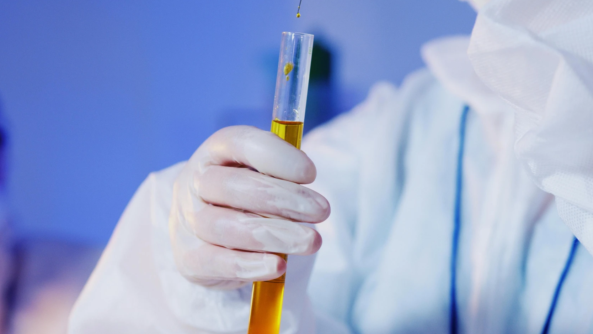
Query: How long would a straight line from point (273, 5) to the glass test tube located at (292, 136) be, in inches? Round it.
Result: 15 in
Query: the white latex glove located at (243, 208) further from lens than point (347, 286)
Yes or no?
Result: no
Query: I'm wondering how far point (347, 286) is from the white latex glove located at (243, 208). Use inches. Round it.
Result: 8 in
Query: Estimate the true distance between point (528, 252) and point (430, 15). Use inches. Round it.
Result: 15 in
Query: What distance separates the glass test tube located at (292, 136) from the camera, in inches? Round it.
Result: 14 in
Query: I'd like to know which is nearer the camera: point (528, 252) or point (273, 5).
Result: point (528, 252)
